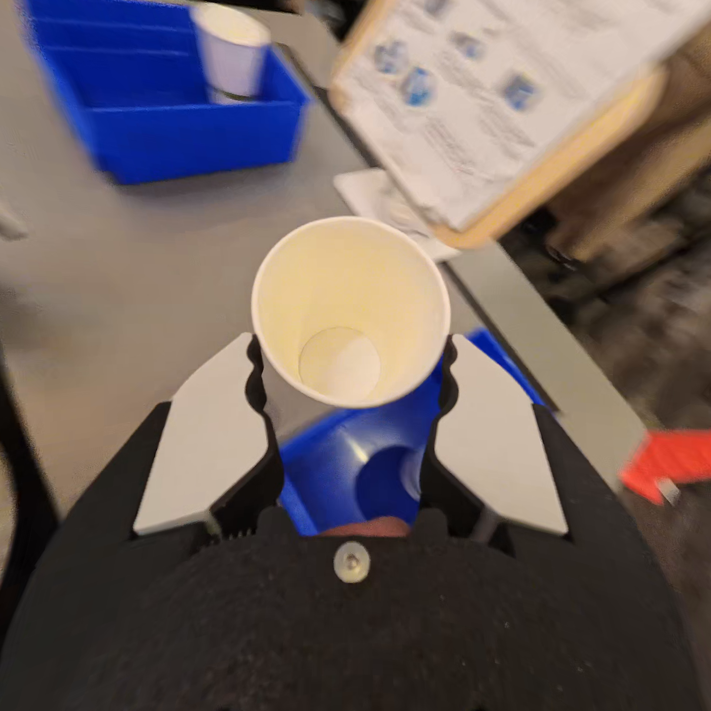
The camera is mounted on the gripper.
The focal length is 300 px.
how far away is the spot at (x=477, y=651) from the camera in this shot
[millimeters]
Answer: The spot at (x=477, y=651) sits about 40 millimeters away.
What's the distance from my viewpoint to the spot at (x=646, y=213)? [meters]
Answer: 1.670 meters or so.
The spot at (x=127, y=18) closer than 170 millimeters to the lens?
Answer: no
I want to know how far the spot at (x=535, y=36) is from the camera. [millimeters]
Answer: Its depth is about 310 millimeters.
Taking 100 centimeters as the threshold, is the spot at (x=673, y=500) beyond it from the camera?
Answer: yes
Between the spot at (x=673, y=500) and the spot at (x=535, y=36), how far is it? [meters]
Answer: approx 2.103 meters
